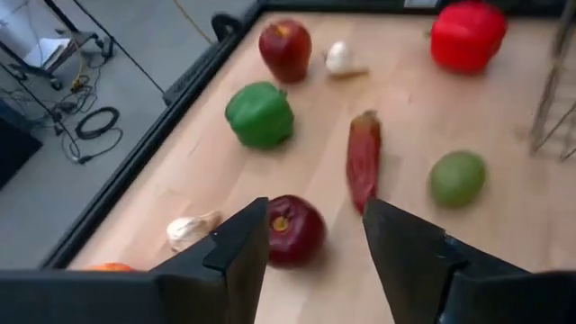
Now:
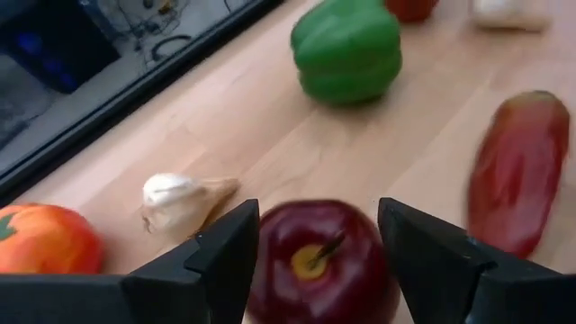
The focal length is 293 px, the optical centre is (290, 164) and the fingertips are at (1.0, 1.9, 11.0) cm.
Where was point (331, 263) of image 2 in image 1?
[289, 221]
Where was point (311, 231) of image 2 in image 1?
[277, 211]
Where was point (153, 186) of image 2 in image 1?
[174, 228]
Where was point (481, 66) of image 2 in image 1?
[340, 100]
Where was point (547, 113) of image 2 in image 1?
[368, 124]
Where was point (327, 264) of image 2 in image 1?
[288, 222]
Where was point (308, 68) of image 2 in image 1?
[242, 132]
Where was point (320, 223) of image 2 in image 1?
[279, 207]
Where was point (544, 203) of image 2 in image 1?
[374, 169]
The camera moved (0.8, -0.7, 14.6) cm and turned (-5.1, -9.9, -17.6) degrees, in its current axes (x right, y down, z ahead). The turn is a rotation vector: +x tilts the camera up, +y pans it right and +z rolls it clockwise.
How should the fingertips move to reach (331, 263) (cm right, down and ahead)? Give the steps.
Same point in image 1: (289, 221)
Lens distortion: small
Without the rotation = (289, 221) rotated by (5.1, 9.9, 17.6) degrees = (326, 200)
Parallax in y = 200 - 263 = -63 px
Pixels from centre = 200 - 164 = 36 px
Depth = (focal length * move down - pixels from centre * move ahead) / parallax = (293 * (-0.7) - 36 * 14.6) / (-63) = (-205.1 - 525.6) / (-63) = -730.7 / (-63) = 11.6 cm
Right of the camera = (x - centre x) * depth / focal length = (331 - 290) * 11.6 / 293 = 1.6 cm
Down from the camera = (y - centre y) * depth / focal length = (263 - 164) * 11.6 / 293 = 3.9 cm
From the fingertips = (right, down, depth) - fingertips = (1.6, 3.9, 11.6) - (1.0, 1.9, 11.0) = (0.6, 2.0, 0.6) cm
Between the fingers? no
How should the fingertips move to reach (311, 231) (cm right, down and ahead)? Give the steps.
Same point in image 1: (277, 211)
Lens distortion: small
Without the rotation = (277, 211) rotated by (5.1, 9.9, 17.6) degrees = (317, 187)
Parallax in y = 187 - 231 = -44 px
Pixels from centre = 187 - 164 = 23 px
Depth = (focal length * move down - pixels from centre * move ahead) / parallax = (293 * (-0.7) - 23 * 14.6) / (-44) = (-205.1 - 335.8) / (-44) = -540.9 / (-44) = 12.3 cm
Right of the camera = (x - centre x) * depth / focal length = (311 - 290) * 12.3 / 293 = 0.9 cm
Down from the camera = (y - centre y) * depth / focal length = (231 - 164) * 12.3 / 293 = 2.8 cm
From the fingertips = (right, down, depth) - fingertips = (0.9, 2.8, 12.3) - (1.0, 1.9, 11.0) = (-0.1, 0.9, 1.3) cm
Between the fingers? maybe
